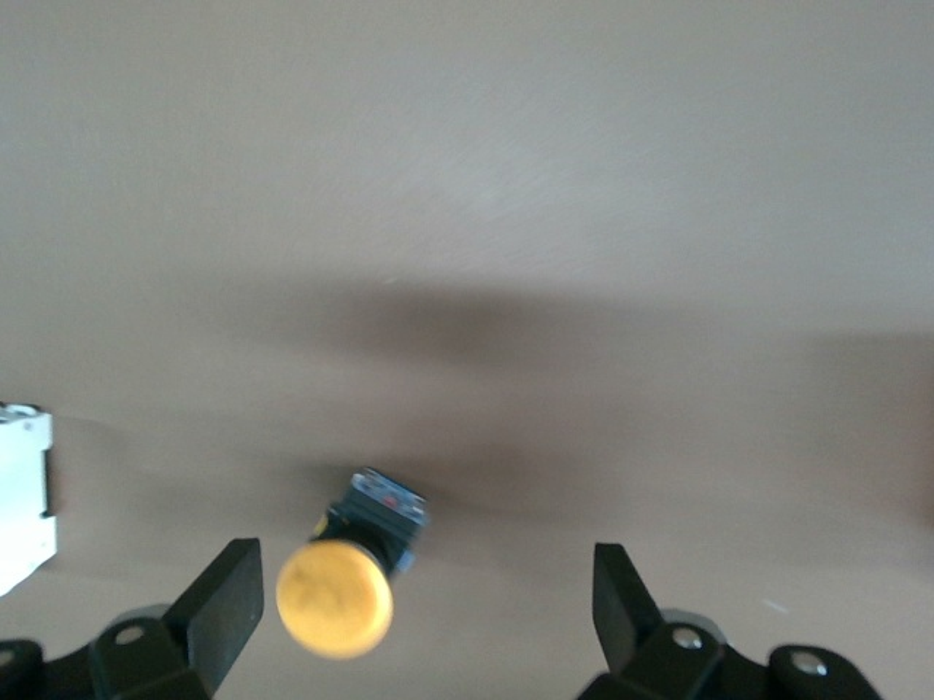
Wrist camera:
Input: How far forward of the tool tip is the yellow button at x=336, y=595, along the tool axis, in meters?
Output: 0.020 meters.
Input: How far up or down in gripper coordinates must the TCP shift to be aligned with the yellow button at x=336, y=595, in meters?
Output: Down 0.023 meters.
